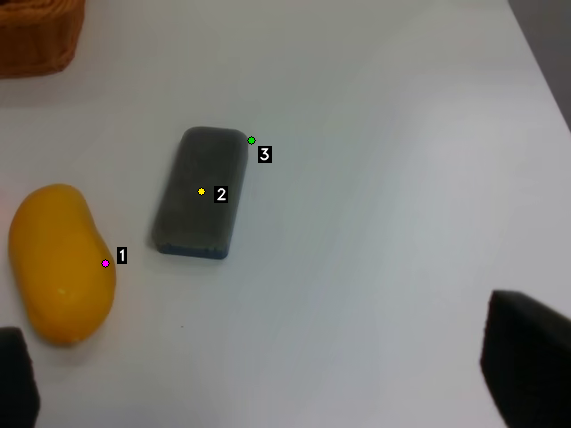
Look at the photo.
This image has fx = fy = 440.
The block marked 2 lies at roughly 12.8 inches from the camera.
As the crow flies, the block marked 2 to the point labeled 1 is 3.2 inches.
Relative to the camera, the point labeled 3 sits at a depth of 14.5 inches.
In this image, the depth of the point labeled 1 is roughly 11.2 inches.
